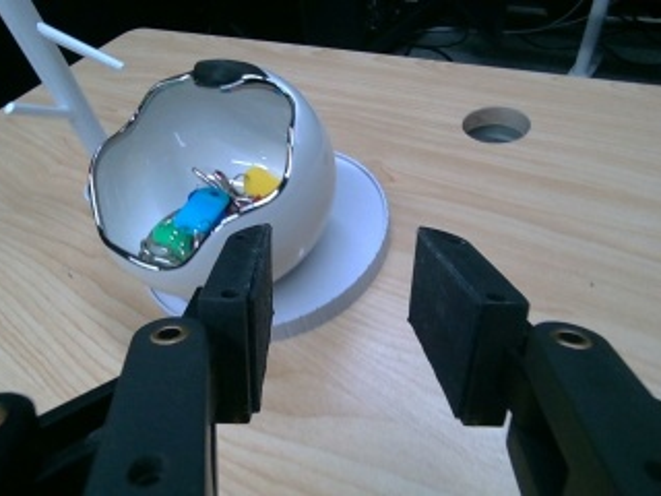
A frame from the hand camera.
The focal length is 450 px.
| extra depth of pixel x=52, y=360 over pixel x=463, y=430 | 59 millimetres. |
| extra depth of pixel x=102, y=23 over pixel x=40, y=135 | 805 millimetres. |
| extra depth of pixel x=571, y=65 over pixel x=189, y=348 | 1497 millimetres. |
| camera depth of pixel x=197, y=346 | 67 millimetres. |
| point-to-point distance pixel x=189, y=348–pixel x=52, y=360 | 256 millimetres. |
